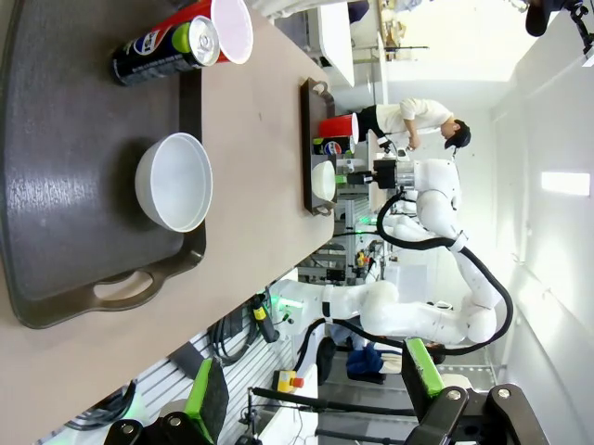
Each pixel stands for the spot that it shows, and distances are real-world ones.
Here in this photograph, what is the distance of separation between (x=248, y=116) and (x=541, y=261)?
3.836 m

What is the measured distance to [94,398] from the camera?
30.2cm

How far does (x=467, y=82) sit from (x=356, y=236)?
2943 mm

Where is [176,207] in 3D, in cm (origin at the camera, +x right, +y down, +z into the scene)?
(-13.8, -2.8, 39.6)

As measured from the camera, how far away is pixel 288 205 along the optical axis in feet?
2.690

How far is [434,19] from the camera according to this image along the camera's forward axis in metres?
3.071

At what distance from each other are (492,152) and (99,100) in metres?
5.190

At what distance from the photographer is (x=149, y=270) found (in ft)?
1.268

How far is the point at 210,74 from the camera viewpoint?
483 millimetres

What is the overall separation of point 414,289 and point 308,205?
2188mm

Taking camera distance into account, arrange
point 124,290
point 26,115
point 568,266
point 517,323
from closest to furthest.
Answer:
point 26,115
point 124,290
point 568,266
point 517,323

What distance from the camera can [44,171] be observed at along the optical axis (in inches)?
9.78

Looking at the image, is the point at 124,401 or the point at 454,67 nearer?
the point at 124,401

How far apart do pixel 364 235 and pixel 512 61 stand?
3.122m

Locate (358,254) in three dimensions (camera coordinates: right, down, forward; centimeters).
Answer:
(56.6, 20.3, 272.6)

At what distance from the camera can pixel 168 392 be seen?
2.059 feet

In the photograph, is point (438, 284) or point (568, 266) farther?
point (438, 284)

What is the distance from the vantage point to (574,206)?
2.417 metres

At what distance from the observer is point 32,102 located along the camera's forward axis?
22.3cm

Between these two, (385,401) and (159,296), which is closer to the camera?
(159,296)

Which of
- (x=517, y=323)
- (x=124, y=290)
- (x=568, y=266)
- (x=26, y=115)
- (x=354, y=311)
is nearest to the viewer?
(x=26, y=115)

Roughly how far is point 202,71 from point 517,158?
4519mm

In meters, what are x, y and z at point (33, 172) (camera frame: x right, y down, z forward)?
(-0.230, -0.051, 0.237)
